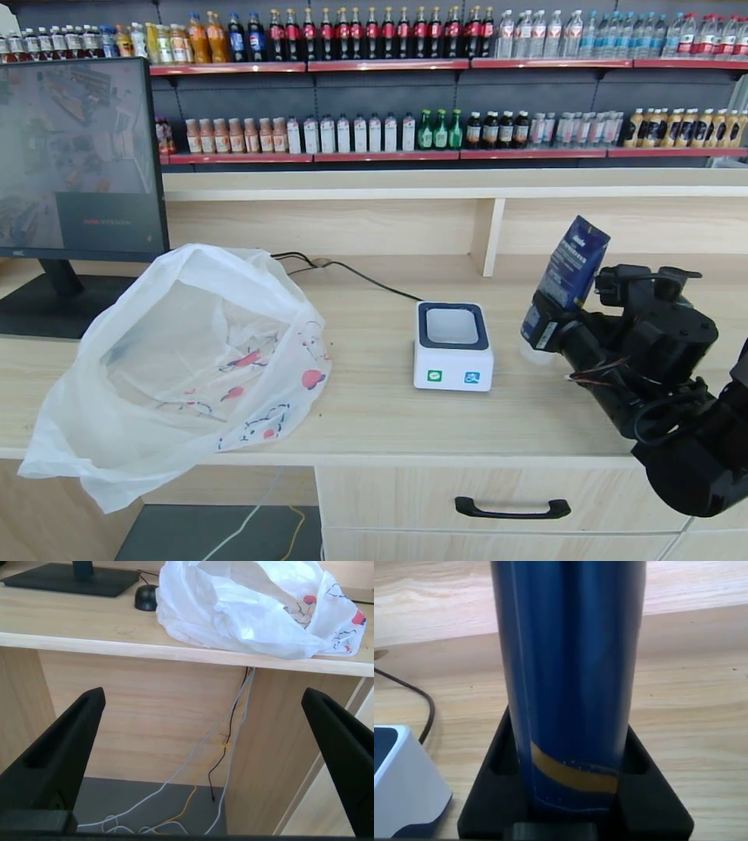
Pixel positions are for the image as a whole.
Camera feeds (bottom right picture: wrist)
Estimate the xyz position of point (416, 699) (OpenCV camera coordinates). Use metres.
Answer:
(-0.168, -0.001, 0.306)

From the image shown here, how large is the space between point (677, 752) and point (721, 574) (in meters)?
0.282

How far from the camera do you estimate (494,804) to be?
0.067 m

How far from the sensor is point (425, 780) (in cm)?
15.4

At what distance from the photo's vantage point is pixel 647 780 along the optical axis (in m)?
0.078

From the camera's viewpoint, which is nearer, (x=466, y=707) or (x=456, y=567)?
(x=466, y=707)

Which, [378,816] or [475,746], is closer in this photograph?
[378,816]

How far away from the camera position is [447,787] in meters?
0.176

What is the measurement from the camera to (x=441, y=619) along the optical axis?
420 millimetres

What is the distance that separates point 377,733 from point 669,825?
15.1 cm

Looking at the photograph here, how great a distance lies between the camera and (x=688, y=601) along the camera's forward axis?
384 millimetres

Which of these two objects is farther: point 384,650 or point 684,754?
point 384,650

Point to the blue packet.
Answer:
(567, 679)

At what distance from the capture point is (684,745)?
0.207 meters

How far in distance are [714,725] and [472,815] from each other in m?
0.210

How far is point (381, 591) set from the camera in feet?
1.306

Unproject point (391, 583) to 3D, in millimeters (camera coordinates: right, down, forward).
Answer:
(-255, -176, 390)

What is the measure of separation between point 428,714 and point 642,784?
263 mm
